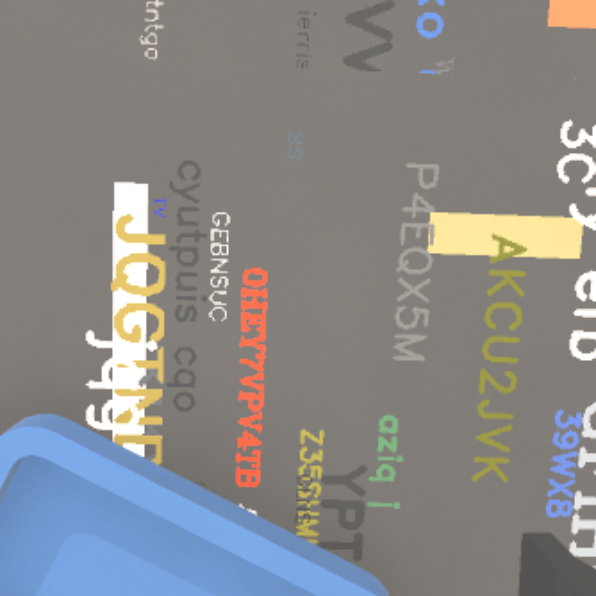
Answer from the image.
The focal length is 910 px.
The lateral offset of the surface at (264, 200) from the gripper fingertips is 0.2 centimeters right.
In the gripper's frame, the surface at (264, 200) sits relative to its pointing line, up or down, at 6.6 centimeters up.
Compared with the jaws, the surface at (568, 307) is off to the right.
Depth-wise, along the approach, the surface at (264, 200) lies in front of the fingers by 9.2 centimeters.
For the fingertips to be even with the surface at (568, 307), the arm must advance 9.2 centimeters.
